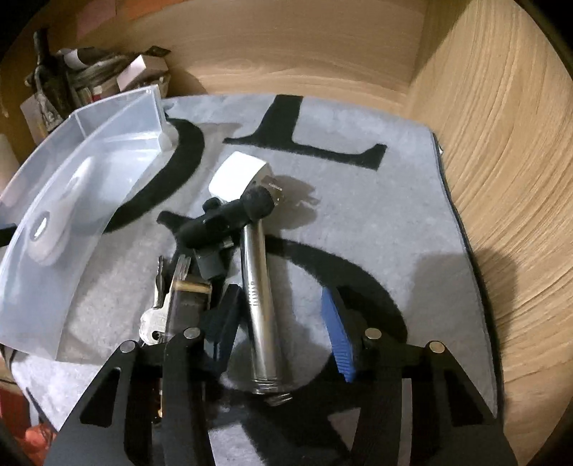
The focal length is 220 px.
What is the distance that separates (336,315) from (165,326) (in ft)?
0.282

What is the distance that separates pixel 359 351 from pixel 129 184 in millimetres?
228

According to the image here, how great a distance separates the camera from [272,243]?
0.144 metres

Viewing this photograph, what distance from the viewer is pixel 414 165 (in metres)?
0.199

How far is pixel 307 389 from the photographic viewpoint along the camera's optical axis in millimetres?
93

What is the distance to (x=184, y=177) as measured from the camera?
0.182 m

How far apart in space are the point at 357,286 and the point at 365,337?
0.057 meters

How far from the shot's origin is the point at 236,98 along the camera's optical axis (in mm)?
282

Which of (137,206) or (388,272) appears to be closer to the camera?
(388,272)

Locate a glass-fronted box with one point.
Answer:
[186,305]

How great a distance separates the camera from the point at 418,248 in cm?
14.3

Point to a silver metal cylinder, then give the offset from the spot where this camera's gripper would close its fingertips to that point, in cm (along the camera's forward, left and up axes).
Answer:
(259, 305), offset (-2.0, 1.2, 0.3)

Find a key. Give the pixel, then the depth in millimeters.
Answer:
[154, 319], 108 millimeters

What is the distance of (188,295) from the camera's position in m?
0.109

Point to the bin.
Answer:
[64, 201]

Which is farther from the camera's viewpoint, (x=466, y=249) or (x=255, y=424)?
(x=466, y=249)

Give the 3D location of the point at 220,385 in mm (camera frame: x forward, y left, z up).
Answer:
(92, 31, -75)

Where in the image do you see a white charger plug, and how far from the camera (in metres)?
(238, 177), 0.136 metres

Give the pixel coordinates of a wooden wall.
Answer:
[501,179]

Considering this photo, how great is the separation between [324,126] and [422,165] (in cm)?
12.2

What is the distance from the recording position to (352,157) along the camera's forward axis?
8.02 inches

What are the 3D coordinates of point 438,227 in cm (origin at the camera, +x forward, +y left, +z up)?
(15.5, -13.5, 0.9)

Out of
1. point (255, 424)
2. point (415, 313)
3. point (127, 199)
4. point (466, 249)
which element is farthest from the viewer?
point (127, 199)
